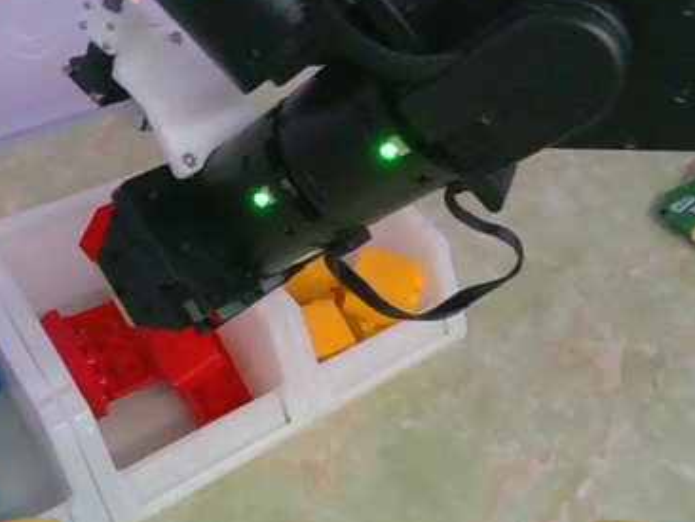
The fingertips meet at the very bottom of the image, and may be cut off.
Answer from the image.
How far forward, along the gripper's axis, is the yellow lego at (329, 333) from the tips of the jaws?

Roughly 0.311 meters.

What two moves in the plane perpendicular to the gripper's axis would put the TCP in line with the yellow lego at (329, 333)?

0.001 meters right and 0.179 meters down.

